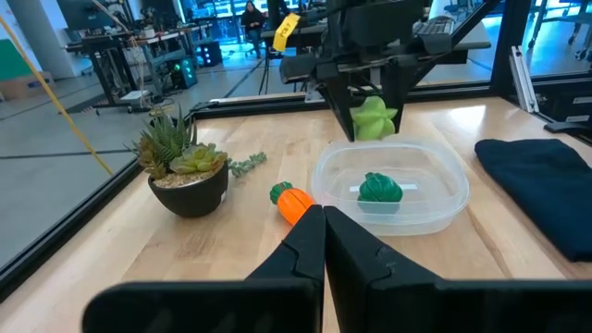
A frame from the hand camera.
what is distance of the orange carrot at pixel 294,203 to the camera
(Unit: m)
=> 0.343 m, roughly.
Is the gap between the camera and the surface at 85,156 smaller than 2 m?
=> No
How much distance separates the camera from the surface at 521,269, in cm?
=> Somewhere near 26.8 cm.
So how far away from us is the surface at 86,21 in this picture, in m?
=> It's 3.560 m away.
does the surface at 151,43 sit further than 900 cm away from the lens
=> No
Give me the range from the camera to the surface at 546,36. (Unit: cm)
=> Around 408.1 cm.
